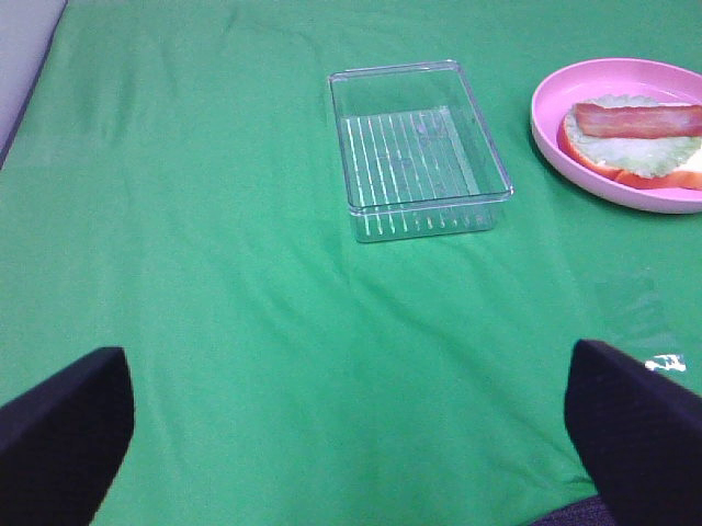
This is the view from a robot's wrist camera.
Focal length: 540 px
**Question:** How far does the camera sit from point x=389, y=29?
**Answer:** 26.8 inches

**Question:** For this image, determine the depth of point x=521, y=305.
**Answer:** 16.5 inches

**Question:** Depth reading at point x=97, y=210?
**Answer:** 19.4 inches

**Question:** what is distance of point x=282, y=320 to the camera
**Answer:** 16.4 inches

